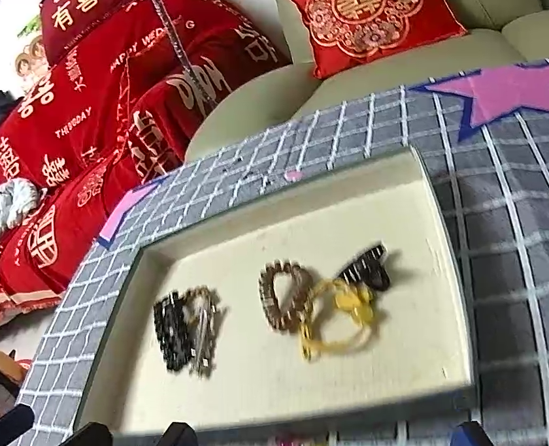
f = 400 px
pixel (441, 375) z distance from camera = 19.1 centimetres
depth at pixel (205, 82) = 119.1 centimetres
viewer distance to pixel (442, 42) = 84.6 centimetres
